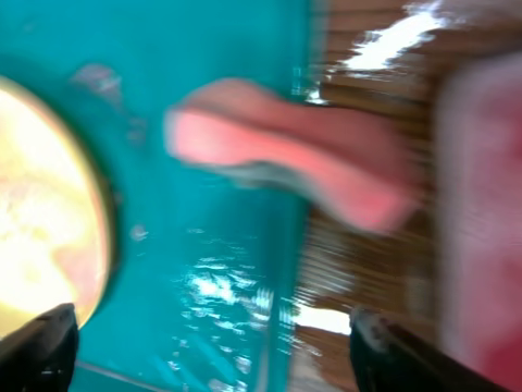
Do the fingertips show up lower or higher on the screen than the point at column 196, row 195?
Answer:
lower
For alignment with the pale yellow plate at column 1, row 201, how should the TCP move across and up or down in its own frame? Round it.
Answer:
15 centimeters to the left and 4 centimeters down
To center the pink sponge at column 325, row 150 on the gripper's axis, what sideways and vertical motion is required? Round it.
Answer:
5 centimeters to the right and 3 centimeters up
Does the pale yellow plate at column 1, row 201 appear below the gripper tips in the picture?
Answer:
no
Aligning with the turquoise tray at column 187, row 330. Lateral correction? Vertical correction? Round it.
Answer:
2 centimeters to the left and 10 centimeters down
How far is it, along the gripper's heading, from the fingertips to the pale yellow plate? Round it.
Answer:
15 centimeters
